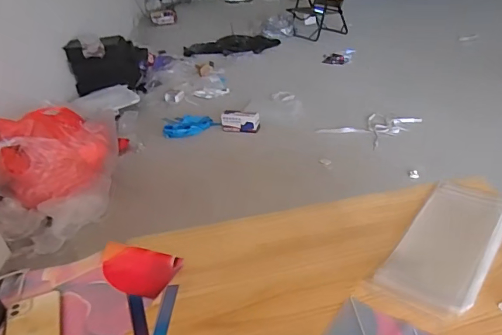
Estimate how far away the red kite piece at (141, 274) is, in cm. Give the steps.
Edge pixels: (102, 257), (177, 272)
Actual span ≈ 13.8 cm
Span in pixels = √((177 - 102)² + (272 - 257)²) = 76 px
Focal length ≈ 410 px
Depth = focal length · actual span / span in pixels = 410 · 13.8 / 76 = 74.4 cm
